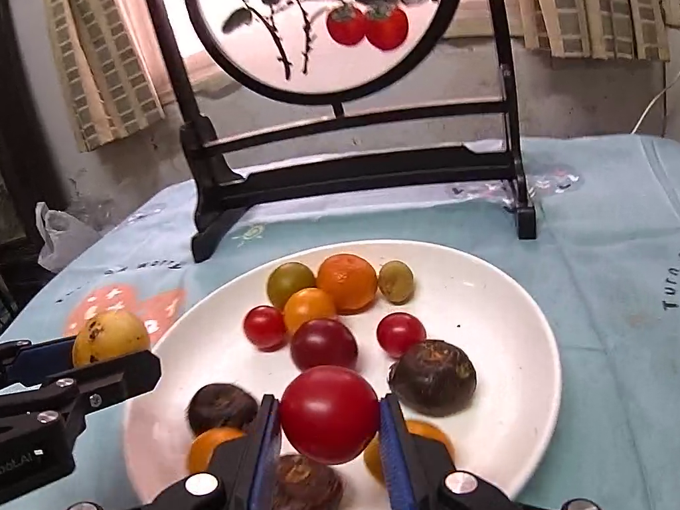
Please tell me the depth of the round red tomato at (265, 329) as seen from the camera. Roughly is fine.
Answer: 28 centimetres, roughly.
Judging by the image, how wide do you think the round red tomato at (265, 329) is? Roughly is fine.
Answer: Approximately 3 centimetres.
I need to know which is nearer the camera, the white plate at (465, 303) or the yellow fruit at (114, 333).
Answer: The yellow fruit, it seems.
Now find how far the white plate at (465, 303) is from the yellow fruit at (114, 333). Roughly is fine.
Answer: 21 centimetres
